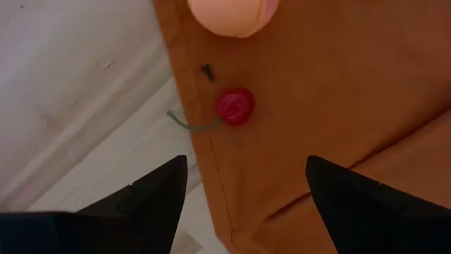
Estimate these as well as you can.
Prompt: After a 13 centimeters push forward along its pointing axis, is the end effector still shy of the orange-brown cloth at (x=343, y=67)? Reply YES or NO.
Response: NO

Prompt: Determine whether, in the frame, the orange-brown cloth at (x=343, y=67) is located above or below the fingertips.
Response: above

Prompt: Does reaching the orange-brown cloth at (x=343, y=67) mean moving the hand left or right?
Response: right

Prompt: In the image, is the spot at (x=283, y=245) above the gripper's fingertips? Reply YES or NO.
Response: NO

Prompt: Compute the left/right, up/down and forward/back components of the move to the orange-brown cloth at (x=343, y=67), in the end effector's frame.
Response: 6.8 centimeters right, 4.2 centimeters up, 6.2 centimeters forward

